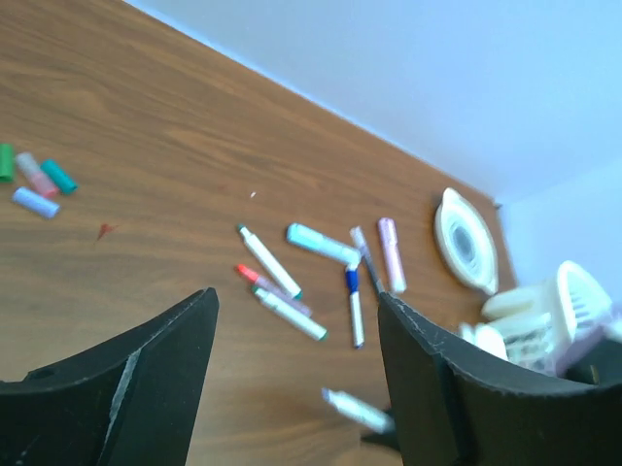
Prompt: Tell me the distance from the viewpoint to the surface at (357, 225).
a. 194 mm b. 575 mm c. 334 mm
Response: b.

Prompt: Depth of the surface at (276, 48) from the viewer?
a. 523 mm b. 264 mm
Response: a.

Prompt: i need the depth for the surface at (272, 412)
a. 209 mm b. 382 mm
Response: b.

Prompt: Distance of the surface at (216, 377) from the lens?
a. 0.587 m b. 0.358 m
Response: b.

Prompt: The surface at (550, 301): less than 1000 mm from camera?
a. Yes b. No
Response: a.

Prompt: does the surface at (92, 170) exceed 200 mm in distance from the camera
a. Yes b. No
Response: a.

